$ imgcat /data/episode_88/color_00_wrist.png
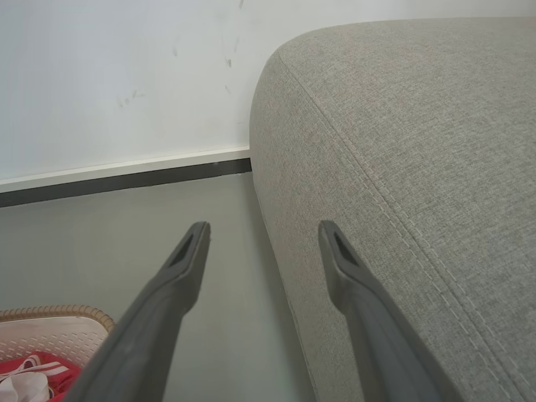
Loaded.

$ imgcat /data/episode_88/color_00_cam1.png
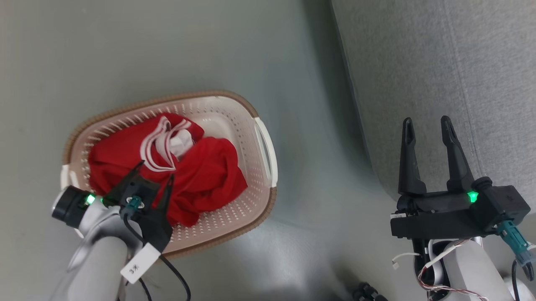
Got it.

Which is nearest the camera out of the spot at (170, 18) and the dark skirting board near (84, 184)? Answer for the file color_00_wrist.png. the spot at (170, 18)
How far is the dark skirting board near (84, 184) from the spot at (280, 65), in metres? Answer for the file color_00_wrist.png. 0.513 metres
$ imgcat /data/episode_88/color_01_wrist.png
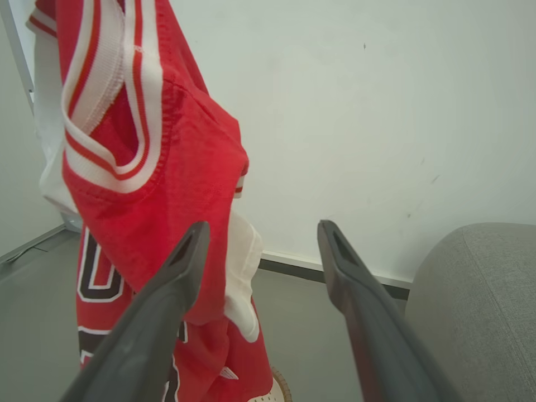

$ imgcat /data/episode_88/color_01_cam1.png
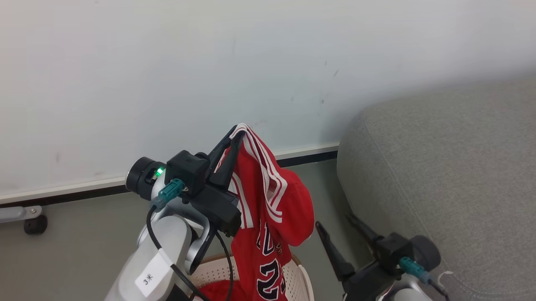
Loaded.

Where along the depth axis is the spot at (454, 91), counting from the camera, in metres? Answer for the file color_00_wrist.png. 0.191 metres
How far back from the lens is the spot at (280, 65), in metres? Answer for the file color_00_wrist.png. 0.317 metres
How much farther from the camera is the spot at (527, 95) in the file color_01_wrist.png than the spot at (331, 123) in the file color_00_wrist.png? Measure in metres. 0.229 metres
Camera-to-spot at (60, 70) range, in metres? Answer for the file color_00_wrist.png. 0.451 metres
